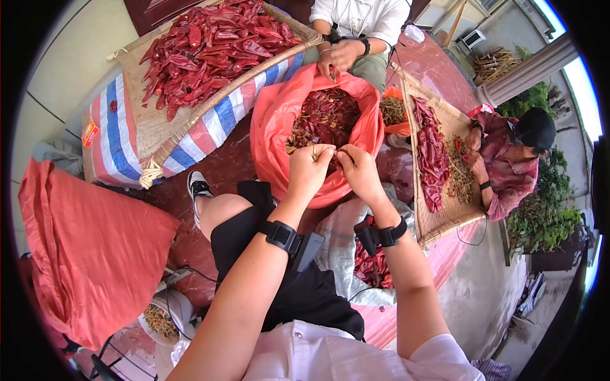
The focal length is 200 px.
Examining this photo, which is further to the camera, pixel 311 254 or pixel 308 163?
pixel 308 163

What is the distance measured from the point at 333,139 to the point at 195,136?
17.31 inches

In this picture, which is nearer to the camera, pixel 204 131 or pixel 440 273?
pixel 204 131

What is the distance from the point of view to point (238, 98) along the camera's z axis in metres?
0.54

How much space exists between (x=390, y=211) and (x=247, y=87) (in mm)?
544

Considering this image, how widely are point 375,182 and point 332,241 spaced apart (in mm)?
453

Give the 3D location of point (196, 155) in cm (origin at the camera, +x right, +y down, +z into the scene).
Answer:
(-35.9, -9.4, 54.5)

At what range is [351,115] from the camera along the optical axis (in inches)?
28.46

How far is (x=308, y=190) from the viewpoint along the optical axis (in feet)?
1.03

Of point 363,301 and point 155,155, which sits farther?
point 363,301

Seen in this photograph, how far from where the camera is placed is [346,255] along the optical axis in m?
0.68

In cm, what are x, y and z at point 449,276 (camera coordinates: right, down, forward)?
(202.2, 132.1, 204.8)

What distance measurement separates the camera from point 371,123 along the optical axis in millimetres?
542

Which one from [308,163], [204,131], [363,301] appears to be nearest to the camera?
[308,163]

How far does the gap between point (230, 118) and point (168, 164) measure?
259 mm

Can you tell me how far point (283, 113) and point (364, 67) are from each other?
491 mm

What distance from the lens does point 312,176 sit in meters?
0.32

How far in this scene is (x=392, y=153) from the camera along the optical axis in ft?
3.77

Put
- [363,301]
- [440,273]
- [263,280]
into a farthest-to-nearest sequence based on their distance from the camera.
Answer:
[440,273]
[363,301]
[263,280]

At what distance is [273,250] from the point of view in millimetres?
269

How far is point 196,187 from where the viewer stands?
637mm

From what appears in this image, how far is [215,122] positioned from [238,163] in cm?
44.1

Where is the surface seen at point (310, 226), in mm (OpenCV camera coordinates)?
(6, 211, 975)
